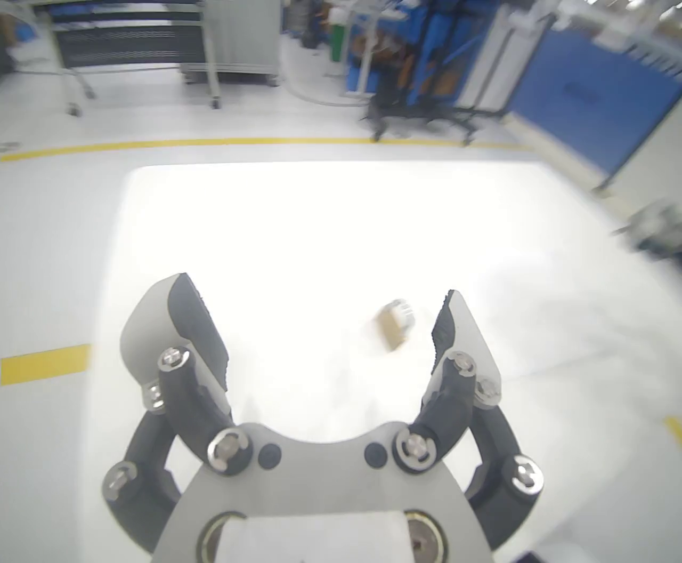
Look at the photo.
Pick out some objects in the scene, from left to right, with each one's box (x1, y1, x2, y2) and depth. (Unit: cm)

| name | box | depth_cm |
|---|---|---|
| black metal cart | [32, 0, 221, 116] | 139.4 |
| grey metal cabinet | [181, 0, 282, 76] | 218.8 |
| green bin | [328, 7, 348, 62] | 272.0 |
| black wheeled stand | [367, 0, 502, 146] | 226.4 |
| small brown cardboard box | [377, 305, 406, 351] | 27.9 |

